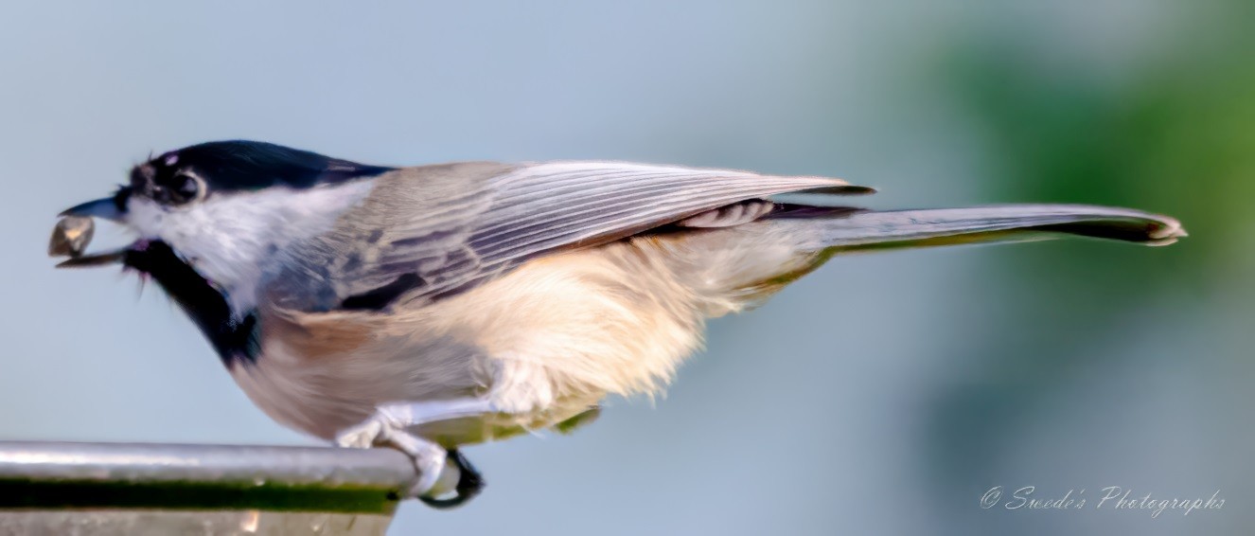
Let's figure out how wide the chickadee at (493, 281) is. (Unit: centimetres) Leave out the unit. 3.4
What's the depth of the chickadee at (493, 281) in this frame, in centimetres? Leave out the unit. 21.0
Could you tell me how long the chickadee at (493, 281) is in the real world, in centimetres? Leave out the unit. 11.8
